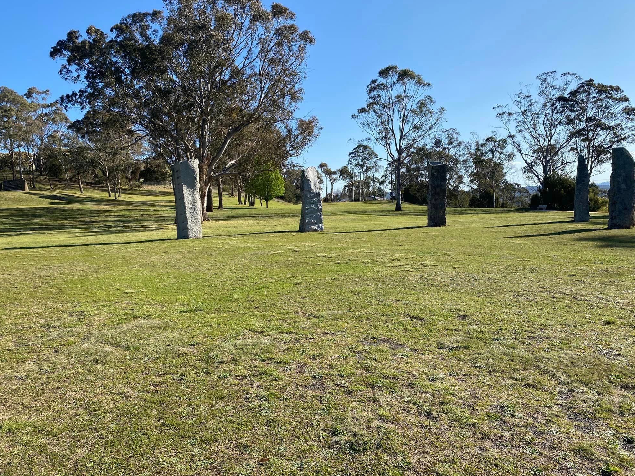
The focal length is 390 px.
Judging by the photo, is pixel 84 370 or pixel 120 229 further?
pixel 120 229

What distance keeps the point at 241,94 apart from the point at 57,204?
71.2ft

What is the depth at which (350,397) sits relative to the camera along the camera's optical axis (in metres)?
2.47

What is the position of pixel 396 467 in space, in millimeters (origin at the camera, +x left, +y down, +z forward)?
(-373, 1083, 1859)

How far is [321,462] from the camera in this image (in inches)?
75.0

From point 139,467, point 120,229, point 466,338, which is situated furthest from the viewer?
point 120,229

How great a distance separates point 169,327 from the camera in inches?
154

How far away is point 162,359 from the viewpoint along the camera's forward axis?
314 centimetres

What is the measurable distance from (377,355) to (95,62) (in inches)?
876

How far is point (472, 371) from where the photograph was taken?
273cm

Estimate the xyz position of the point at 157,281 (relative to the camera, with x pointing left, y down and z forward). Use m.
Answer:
(2.48, 0.68, 6.13)

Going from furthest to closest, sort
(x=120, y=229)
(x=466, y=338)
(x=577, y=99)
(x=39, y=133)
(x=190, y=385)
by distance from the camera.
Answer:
(x=39, y=133) > (x=577, y=99) > (x=120, y=229) > (x=466, y=338) > (x=190, y=385)

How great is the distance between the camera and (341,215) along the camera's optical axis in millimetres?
28586

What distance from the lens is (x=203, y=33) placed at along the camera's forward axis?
19313mm

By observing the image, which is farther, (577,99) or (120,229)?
(577,99)

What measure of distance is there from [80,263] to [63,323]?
4.47m

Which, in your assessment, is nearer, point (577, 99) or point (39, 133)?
point (577, 99)

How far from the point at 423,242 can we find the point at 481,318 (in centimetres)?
670

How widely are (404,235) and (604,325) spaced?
29.4 ft

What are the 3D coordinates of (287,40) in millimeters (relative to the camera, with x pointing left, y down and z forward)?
(1632, -10806, 21479)

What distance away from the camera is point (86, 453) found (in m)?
2.03

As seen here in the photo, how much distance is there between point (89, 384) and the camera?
2.75 m

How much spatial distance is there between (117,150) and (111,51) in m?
5.49
